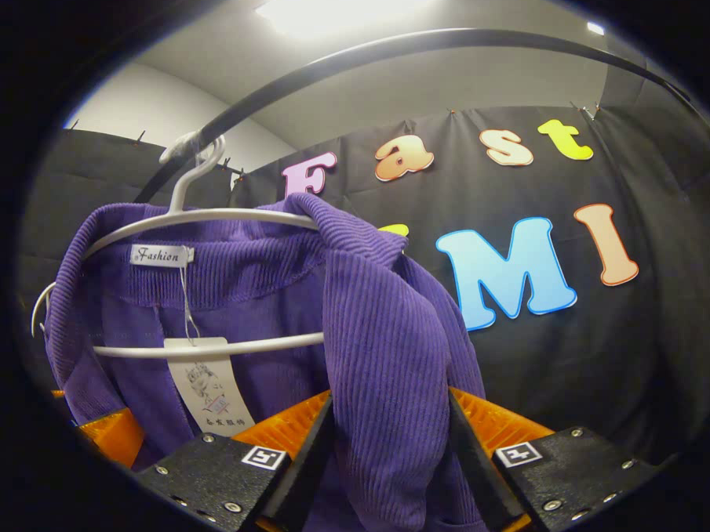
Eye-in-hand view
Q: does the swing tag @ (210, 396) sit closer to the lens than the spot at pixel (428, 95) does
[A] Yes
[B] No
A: [A] Yes
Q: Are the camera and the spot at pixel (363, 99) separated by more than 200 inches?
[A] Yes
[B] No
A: [B] No
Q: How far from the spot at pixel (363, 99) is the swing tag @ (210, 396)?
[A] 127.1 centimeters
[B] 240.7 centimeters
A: [B] 240.7 centimeters
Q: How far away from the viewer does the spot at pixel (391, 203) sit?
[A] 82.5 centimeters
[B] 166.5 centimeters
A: [A] 82.5 centimeters
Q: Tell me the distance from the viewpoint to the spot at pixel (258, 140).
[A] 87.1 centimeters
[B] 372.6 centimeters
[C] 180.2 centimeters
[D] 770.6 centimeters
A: [C] 180.2 centimeters
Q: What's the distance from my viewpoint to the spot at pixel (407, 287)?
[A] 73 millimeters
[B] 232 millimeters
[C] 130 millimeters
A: [C] 130 millimeters
